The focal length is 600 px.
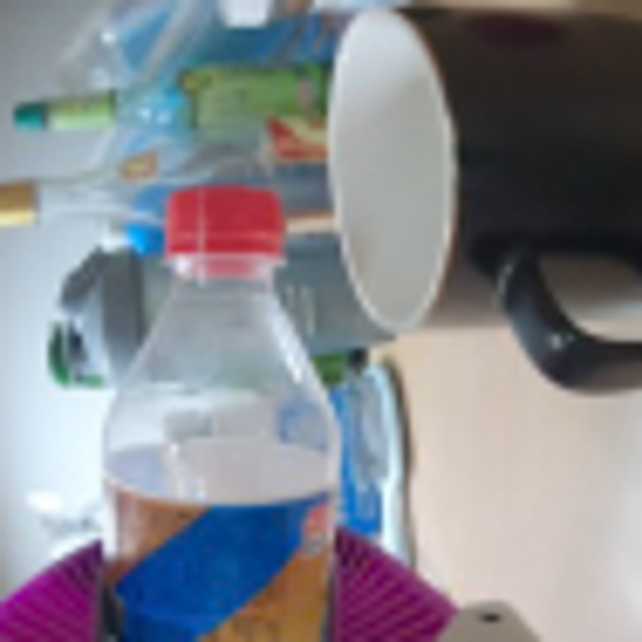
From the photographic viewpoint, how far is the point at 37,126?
0.377 metres

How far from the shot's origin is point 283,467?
0.341 feet

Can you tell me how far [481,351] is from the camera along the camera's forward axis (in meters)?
0.310

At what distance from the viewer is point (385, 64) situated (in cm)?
14.5

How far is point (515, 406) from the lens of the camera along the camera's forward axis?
280 mm

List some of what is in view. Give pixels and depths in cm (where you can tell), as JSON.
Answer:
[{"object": "black mug", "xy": [529, 187], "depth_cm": 12.1}, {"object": "water bottle", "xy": [221, 495]}]

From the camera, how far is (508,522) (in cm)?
28.8

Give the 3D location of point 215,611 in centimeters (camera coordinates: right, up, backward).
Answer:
(-1.7, -5.3, -9.9)

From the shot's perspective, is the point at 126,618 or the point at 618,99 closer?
the point at 126,618

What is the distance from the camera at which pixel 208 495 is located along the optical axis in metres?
0.099

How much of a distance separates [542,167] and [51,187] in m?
0.322

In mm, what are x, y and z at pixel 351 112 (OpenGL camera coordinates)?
(11, 64, -176)

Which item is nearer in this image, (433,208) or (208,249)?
(208,249)

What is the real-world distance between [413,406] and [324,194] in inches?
6.09

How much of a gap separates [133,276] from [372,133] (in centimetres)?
23.9

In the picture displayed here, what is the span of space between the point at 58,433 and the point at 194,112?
46.1 centimetres

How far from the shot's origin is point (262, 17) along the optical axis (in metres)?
0.295

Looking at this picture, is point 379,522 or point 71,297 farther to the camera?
point 379,522
